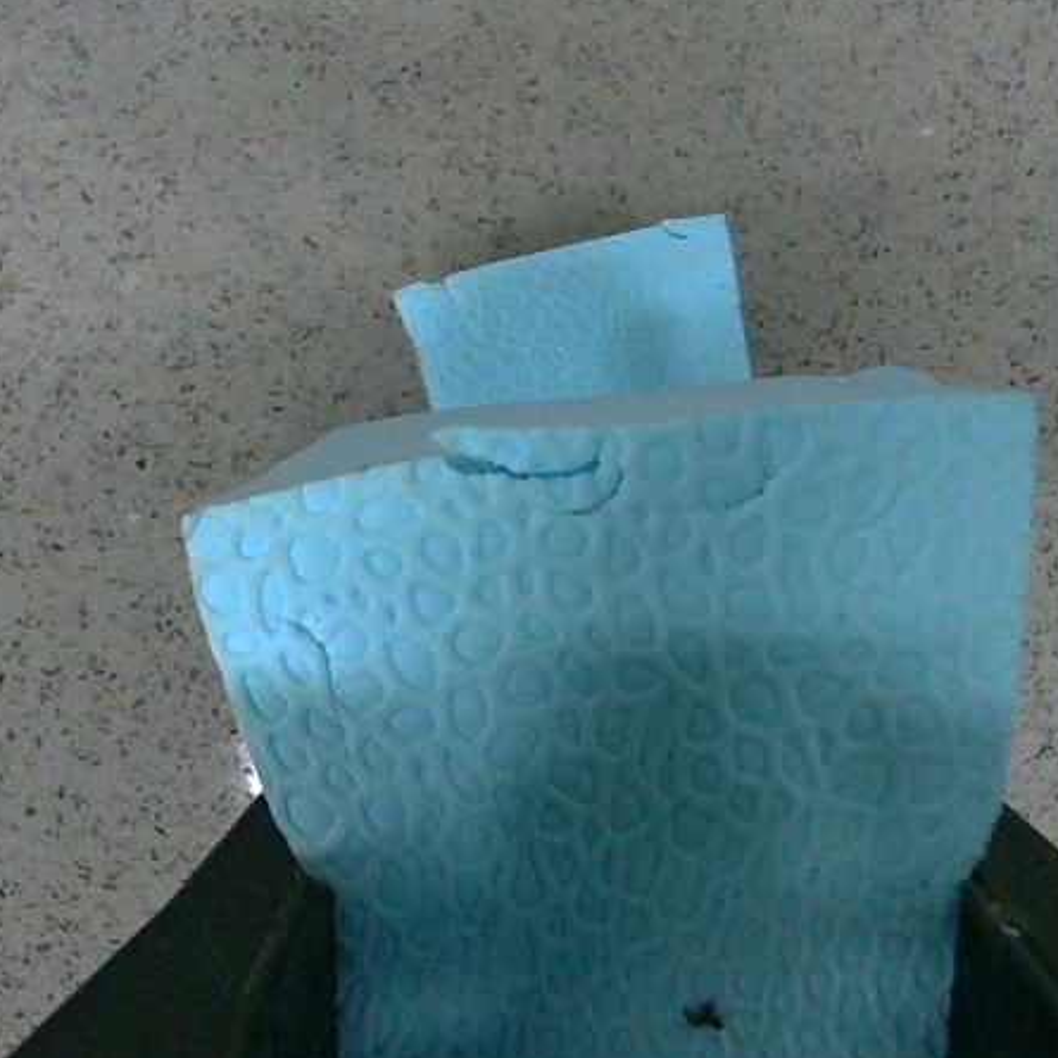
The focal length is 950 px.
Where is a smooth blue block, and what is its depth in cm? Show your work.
Pixel: (624, 315)
Opposite edges: (413, 343), (736, 296)
Size in the image = √((736 − 413)² + (343 − 296)²) = 326 px
Physical size ≈ 5.9 cm
Depth = focal length × physical size ÷ size in the image = 950 × 5.9 ÷ 326 = 17.2 cm
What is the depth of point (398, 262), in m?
0.226
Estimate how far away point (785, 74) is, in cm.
22.7
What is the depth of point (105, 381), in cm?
22.4
